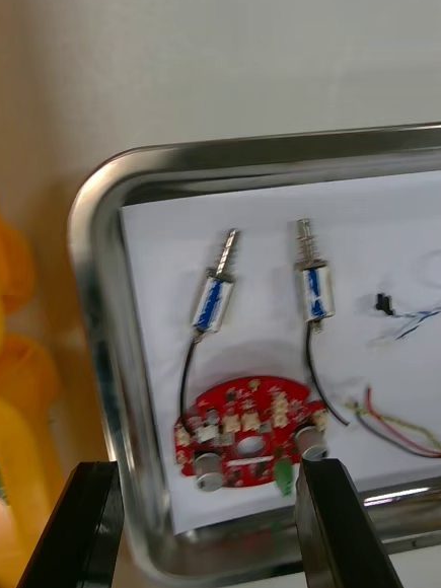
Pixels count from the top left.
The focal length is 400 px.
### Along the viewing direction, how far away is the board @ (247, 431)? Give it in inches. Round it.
9 in

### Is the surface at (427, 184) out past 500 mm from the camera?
no

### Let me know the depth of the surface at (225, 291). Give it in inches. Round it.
8 in

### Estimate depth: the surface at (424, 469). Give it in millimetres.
280 mm

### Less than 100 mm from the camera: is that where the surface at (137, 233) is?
no

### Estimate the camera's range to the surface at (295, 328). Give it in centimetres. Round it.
23 cm

